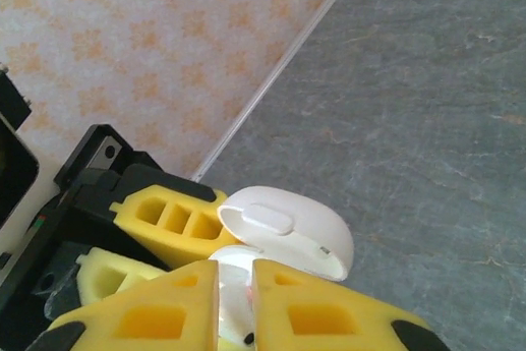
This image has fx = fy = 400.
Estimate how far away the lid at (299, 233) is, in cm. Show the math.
Real size ≈ 4.1 cm
Opposite edges: (223, 224), (352, 240)
Size in the image = √((352 - 223)² + (240 - 224)²) = 130 px
Depth = focal length × real size / size in the image = 400 × 4.1 / 130 = 12.6 cm
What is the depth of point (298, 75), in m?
0.708
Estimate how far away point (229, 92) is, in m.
0.810
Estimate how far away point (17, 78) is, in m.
0.599
